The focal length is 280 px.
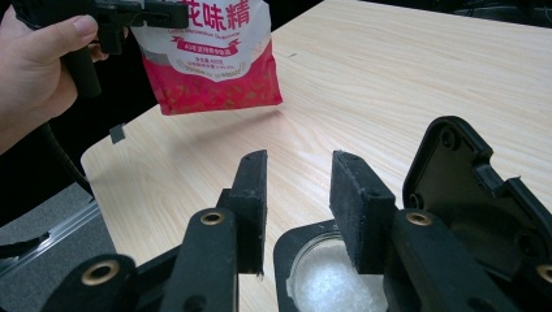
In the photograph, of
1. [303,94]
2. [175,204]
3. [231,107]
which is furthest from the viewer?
[303,94]

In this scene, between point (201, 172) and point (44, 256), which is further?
point (44, 256)

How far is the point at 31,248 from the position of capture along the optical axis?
1.183 m

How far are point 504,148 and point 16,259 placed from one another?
164.8 cm

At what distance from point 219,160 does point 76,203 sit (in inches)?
50.50

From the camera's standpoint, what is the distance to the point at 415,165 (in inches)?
5.86

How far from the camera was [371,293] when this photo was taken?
0.163m

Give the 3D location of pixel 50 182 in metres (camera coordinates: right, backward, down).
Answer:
(-0.968, -1.206, 0.116)

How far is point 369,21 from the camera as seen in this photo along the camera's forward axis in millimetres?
511

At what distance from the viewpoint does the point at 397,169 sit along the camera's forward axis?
0.963 ft

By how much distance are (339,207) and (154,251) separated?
0.879 feet

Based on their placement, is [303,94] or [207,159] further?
[303,94]

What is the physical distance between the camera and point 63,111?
295 millimetres

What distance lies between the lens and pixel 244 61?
324 mm

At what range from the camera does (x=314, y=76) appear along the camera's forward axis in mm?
439

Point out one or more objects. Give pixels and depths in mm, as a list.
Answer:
- bag [215, 59]: 315 mm

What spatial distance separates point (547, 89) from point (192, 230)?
421mm

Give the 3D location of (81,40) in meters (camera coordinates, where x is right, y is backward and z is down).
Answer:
(-0.166, -0.240, -0.098)
